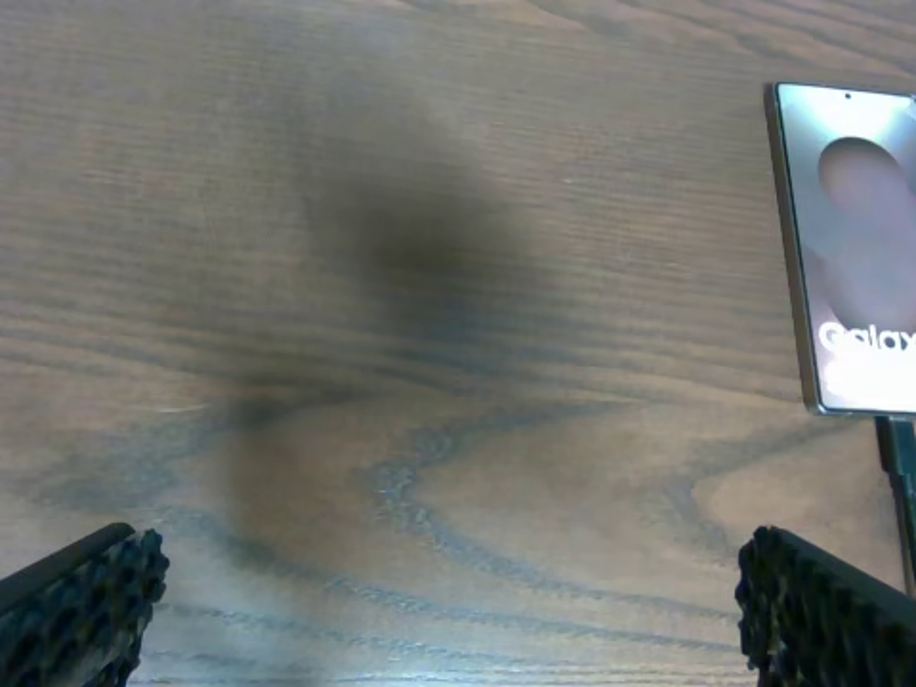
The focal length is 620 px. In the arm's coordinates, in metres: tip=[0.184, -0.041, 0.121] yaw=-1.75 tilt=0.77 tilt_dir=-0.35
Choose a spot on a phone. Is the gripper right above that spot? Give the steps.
Phone: pixel (871, 249)
Spot straight below the gripper: (386, 545)
Offset right in the image: about 0.214 m
Offset up in the image: about 0.130 m
Image right, in the arm's axes = (cos(yaw), sin(yaw)) = (cos(-1.75), sin(-1.75)) = (-0.178, -0.984)
Image up, in the arm's axes = (-sin(yaw), cos(yaw)) = (0.984, -0.178)
Move = offset right * image right + offset up * image up = 0.214 * (-0.178, -0.984) + 0.130 * (0.984, -0.178) = (0.090, -0.234) m
New position = tip + move = (0.184, -0.041) + (0.090, -0.234) = (0.274, -0.275) m
Distance to move = sqrt(0.090^2 + (-0.234)^2) = 0.251 m
Lined up (within 0.02 m)? 0.251 >= 0.02, so no
